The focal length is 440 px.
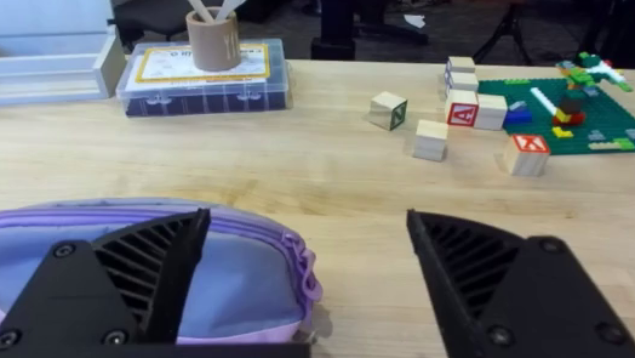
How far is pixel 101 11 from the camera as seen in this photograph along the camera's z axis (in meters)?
0.586

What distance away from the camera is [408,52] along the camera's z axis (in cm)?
283.2

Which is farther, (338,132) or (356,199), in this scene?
(338,132)

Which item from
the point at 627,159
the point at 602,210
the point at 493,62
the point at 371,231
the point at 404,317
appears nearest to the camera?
the point at 404,317

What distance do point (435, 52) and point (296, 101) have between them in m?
2.518

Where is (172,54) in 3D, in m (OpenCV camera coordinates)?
(-0.187, -0.161, 0.567)

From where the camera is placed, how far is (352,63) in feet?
2.083

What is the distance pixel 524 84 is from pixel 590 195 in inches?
8.14

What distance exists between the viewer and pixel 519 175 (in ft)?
1.481

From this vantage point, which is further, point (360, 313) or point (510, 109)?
point (510, 109)

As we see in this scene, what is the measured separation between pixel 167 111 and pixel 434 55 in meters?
2.565

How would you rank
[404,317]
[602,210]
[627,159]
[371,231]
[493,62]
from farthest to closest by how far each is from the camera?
[493,62], [627,159], [602,210], [371,231], [404,317]

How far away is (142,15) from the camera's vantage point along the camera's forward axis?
1.847 metres

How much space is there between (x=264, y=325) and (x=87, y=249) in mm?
168

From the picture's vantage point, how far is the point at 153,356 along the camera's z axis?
0.097 meters

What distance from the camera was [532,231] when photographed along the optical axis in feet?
1.300

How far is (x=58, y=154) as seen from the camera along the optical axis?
0.459 metres

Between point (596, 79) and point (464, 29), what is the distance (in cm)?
282.9

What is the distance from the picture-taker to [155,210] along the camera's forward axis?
25.9cm

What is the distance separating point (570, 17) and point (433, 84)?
3203mm

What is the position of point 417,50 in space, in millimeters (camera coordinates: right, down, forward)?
(639, -826, 2865)

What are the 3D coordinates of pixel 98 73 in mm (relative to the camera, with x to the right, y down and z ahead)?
(-264, -127, 527)

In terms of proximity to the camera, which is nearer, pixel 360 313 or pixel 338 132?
pixel 360 313
